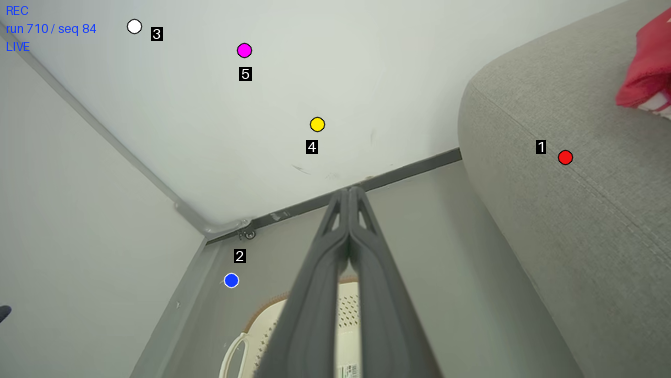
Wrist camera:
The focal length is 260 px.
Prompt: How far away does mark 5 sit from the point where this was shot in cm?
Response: 65.7

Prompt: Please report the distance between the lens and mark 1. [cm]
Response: 26.3

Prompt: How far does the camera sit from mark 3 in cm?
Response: 63.4

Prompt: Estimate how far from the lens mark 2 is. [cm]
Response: 93.1

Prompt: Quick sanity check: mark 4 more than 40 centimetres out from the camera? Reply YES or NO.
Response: YES

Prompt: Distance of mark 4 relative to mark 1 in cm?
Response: 62.8

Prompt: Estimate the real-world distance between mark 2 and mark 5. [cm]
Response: 72.9

